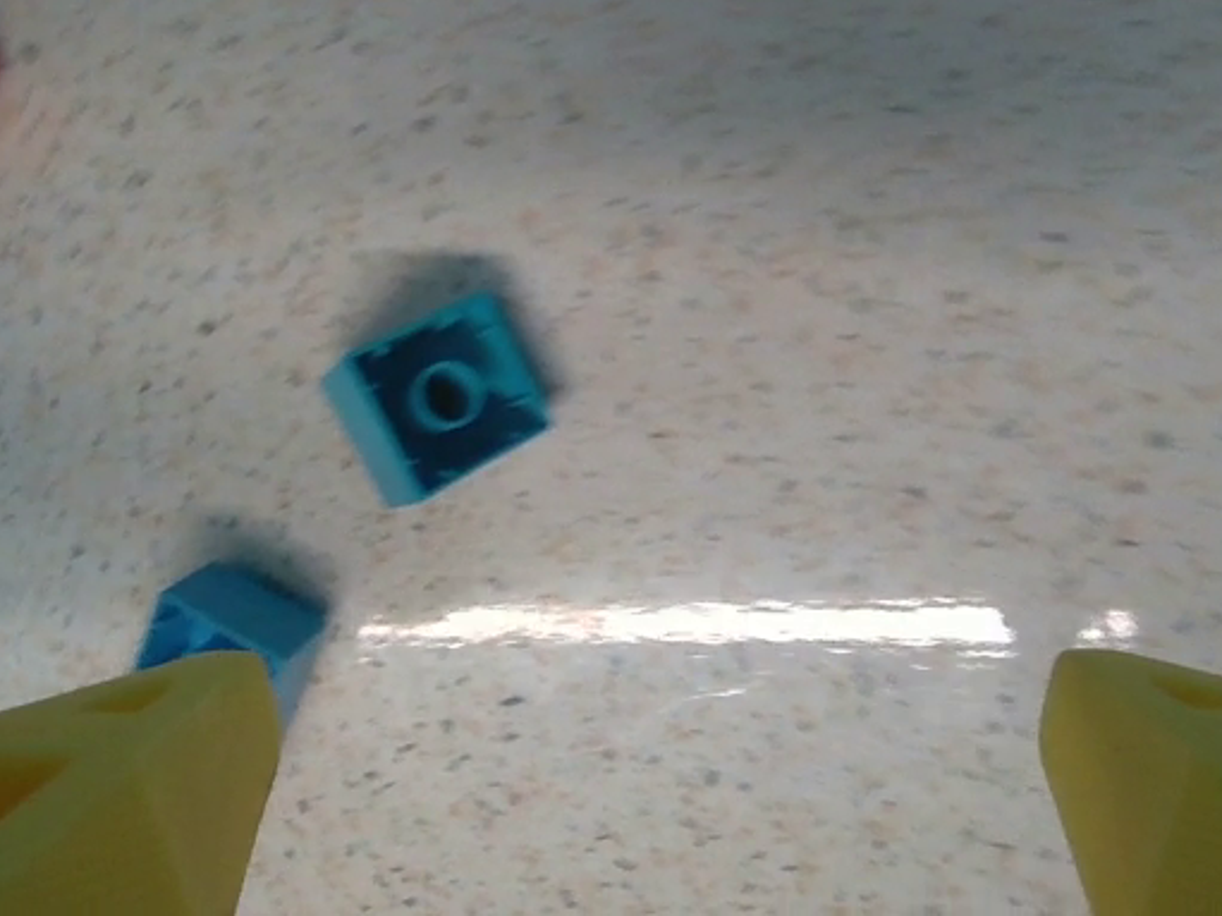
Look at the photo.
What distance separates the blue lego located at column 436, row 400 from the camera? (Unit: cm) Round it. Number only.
19
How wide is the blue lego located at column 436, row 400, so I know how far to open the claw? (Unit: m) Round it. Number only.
0.04
